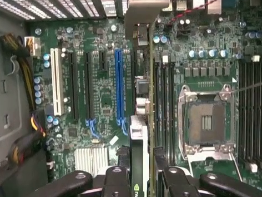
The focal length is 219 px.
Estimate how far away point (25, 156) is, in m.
0.242
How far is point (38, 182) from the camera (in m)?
0.262
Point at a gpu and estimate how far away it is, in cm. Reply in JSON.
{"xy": [139, 173], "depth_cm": 13.8}
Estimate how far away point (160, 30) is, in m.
0.289
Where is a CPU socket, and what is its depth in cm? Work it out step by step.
Pixel: (206, 123)
Endpoints: (178, 122), (235, 120)
Size in pixels = sqrt((235 - 178)^2 + (122 - 120)^2) = 57 px
Actual size: about 7.8 cm
Distance = focal length * actual size / size in pixels = 219 * 7.8 / 57 = 30.0 cm
